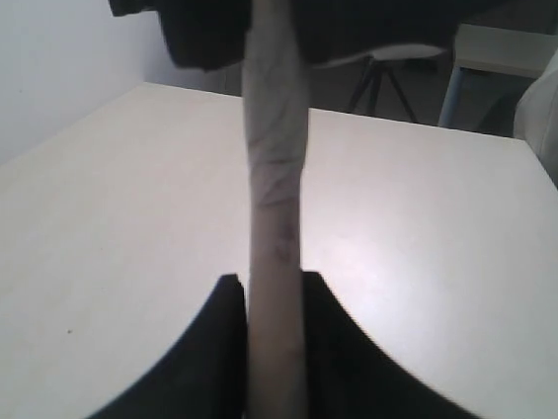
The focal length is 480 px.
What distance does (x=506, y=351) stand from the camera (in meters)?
0.417

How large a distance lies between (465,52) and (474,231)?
4.204 feet

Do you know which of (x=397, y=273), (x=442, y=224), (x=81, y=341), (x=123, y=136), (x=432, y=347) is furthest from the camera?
(x=123, y=136)

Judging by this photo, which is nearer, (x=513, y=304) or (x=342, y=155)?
(x=513, y=304)

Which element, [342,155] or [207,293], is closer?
[207,293]

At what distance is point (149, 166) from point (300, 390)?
0.577 m

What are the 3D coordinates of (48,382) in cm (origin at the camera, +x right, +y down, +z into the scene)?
(-15.8, 11.9, 34.1)

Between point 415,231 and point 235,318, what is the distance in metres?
0.495

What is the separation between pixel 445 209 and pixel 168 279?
36.0 cm

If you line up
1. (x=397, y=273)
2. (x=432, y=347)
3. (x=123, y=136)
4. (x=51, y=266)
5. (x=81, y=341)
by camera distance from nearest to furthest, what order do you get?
1. (x=81, y=341)
2. (x=432, y=347)
3. (x=51, y=266)
4. (x=397, y=273)
5. (x=123, y=136)

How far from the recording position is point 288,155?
0.313 ft

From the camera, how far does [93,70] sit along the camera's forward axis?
28.68 inches

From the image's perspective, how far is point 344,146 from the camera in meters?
0.758

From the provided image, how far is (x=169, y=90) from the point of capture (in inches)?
35.77

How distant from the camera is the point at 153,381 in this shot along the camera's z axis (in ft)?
0.244

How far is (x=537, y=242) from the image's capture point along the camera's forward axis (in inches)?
22.51

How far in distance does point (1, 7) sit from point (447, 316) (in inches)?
21.91

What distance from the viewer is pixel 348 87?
120.61 inches

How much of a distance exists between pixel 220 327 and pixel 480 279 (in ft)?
1.518

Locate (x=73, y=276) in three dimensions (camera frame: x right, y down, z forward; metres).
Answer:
(-0.183, 0.059, 0.436)

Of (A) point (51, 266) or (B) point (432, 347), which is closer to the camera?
(B) point (432, 347)

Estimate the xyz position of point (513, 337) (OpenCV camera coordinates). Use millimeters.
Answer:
(198, 108, 431)

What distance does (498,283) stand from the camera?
49.6 cm
